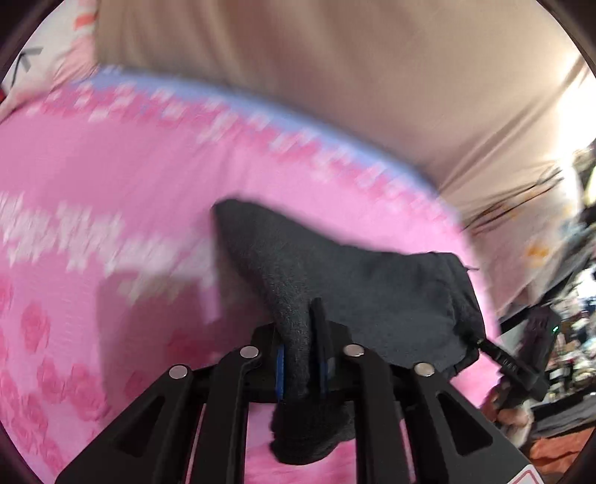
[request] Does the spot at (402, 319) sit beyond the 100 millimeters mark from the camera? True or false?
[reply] true
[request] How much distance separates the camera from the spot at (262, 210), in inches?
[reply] The camera is 7.8 inches from the spot at (262, 210).
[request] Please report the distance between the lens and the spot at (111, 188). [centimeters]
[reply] Somewhere near 16.2 centimeters.
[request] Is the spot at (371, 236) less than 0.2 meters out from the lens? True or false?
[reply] false
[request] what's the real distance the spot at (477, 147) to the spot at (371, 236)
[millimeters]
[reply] I get 463 millimeters.
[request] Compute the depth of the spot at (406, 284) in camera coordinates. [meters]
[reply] The depth is 0.247 meters.
